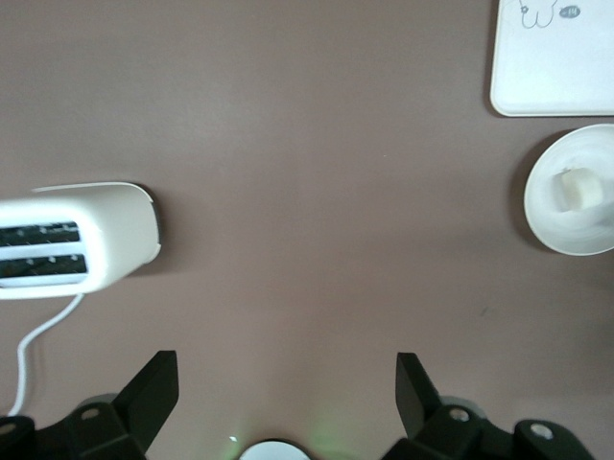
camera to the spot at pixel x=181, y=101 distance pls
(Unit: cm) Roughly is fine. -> Approximately 57 cm.
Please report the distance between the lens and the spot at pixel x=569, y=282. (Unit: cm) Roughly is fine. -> Approximately 62 cm.
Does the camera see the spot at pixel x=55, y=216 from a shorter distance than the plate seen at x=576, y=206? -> Yep.
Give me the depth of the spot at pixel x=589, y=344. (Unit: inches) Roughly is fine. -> Approximately 25 in.
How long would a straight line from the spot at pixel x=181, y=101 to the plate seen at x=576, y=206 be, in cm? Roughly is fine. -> Approximately 62 cm.
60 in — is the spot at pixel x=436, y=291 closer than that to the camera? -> Yep.
